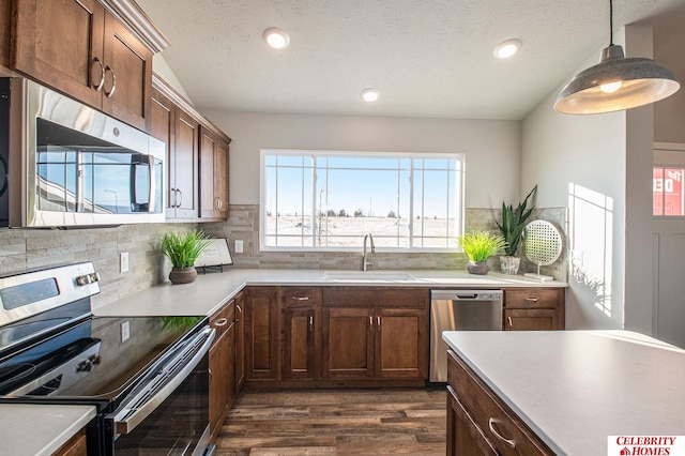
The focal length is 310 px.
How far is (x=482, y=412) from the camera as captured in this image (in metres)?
1.04

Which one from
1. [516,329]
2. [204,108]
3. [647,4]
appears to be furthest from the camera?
[204,108]

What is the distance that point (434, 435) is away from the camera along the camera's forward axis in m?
2.05

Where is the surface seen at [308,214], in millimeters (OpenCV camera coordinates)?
(-355, -141, 3252)

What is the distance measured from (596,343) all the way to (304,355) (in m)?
1.94

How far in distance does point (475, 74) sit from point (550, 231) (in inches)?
59.6

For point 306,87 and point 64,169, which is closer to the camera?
point 64,169

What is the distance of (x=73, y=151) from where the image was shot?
1067mm

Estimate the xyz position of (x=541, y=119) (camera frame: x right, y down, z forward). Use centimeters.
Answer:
(190, -104, 295)

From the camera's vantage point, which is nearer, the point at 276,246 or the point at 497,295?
the point at 497,295

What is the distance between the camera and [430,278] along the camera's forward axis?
2.71 m

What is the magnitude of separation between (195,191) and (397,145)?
199cm

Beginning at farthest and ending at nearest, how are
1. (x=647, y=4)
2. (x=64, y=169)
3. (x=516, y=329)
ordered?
1. (x=516, y=329)
2. (x=647, y=4)
3. (x=64, y=169)

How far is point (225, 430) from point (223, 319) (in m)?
0.78

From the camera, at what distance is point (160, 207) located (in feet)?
5.24

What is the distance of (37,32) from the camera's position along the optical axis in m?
0.97

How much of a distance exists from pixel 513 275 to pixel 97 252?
3.31 meters

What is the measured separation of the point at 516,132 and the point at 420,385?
272 centimetres

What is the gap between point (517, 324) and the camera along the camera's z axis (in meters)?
2.60

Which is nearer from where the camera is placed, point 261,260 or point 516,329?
point 516,329

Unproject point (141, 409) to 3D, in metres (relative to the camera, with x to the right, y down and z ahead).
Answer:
(-0.62, 0.56, 0.95)

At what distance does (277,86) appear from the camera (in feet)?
8.91

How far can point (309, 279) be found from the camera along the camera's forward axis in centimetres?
259
